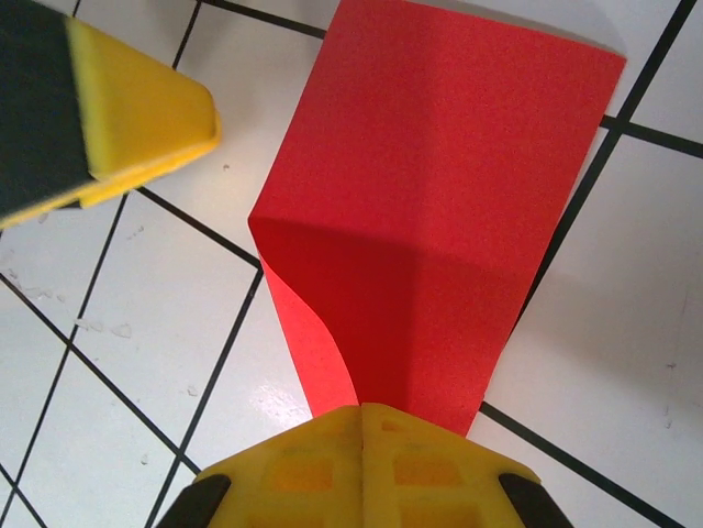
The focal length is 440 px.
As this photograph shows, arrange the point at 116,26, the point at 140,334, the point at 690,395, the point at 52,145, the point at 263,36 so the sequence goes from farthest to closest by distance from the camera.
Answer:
the point at 116,26
the point at 140,334
the point at 263,36
the point at 690,395
the point at 52,145

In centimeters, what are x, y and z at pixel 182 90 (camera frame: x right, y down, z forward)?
(-4.8, -5.0, 12.2)

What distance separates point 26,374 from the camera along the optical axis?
262 millimetres

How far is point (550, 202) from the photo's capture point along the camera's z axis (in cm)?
14.0

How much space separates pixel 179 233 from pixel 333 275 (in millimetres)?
94

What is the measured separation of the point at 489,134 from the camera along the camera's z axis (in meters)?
0.15

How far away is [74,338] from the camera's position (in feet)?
0.80

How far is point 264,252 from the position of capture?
0.17m

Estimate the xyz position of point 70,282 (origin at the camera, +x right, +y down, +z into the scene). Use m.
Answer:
(-0.162, 0.008, 0.248)

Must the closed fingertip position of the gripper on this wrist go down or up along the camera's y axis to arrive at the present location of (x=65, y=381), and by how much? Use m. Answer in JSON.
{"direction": "down", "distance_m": 0.030}

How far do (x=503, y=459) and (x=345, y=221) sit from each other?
11.2 centimetres

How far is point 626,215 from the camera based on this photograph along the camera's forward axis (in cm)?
13.2

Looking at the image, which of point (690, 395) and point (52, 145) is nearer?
point (52, 145)

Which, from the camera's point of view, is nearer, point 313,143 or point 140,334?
point 313,143

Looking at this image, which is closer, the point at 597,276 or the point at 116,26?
the point at 597,276

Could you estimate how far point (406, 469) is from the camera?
0.07 m

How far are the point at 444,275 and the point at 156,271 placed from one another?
14.7 cm

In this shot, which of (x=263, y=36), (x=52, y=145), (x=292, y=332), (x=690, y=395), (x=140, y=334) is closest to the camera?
(x=52, y=145)

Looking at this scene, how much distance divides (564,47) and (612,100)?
2.4cm

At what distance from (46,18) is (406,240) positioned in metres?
0.12

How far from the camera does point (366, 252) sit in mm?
160

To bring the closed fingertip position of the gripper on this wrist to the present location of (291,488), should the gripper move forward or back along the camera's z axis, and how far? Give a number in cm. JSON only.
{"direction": "back", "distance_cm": 2.8}

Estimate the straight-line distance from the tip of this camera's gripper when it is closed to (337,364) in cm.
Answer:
6.6

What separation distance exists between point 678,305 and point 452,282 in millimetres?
65

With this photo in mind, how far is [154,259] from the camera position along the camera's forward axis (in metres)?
0.22

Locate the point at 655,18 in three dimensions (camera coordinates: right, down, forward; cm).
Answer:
(9.3, -7.6, 13.1)

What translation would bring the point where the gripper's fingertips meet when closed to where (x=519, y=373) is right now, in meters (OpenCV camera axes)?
(0.053, 0.000, 0.050)
